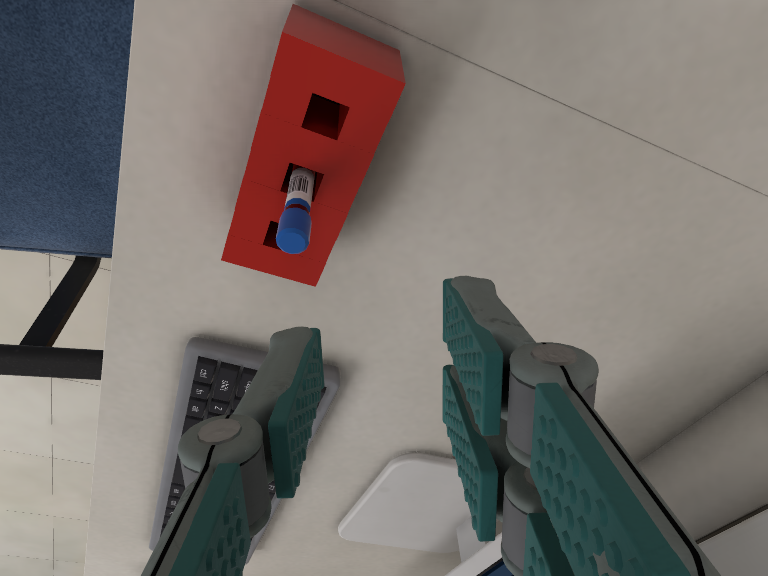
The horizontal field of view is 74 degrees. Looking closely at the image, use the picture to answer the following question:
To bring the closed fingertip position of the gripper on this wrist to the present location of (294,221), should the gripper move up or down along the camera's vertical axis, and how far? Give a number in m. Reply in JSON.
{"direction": "up", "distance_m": 0.056}

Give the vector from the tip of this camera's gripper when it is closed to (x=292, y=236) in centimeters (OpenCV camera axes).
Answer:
(-4.2, -4.8, 10.8)

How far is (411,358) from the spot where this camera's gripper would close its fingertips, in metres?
0.334

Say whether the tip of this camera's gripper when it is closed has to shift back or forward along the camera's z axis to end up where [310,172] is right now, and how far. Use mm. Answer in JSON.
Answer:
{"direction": "forward", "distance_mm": 151}

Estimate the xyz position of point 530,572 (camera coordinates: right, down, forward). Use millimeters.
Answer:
(25, 49, 88)

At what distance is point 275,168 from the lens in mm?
273

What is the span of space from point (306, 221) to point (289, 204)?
0.053 ft

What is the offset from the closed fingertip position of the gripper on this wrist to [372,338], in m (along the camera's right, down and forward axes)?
(-0.010, 0.019, 0.311)

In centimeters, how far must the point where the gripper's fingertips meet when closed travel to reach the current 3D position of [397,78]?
17.2

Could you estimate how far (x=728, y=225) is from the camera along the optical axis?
1.220ft

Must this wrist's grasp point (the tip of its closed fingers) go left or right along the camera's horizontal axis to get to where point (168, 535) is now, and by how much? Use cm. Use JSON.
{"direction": "left", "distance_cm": 3.0}

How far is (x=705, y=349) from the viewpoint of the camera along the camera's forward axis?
0.466 metres

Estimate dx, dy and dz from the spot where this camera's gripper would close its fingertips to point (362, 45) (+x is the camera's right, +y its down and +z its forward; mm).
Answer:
(-11, -149, 133)

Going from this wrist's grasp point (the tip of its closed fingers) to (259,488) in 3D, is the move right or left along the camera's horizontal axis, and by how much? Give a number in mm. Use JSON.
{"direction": "left", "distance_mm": 23}

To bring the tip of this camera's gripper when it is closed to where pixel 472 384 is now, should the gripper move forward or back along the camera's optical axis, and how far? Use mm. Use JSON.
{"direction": "back", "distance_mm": 26}

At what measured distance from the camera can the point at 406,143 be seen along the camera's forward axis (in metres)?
0.320

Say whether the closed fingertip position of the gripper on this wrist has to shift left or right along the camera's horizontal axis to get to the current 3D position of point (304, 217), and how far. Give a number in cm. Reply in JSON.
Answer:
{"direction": "left", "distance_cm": 3.8}

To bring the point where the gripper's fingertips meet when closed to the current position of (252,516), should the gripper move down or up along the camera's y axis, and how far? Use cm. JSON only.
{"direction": "down", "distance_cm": 1.7}

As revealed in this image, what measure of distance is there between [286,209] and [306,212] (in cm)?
1.1

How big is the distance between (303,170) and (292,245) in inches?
2.27
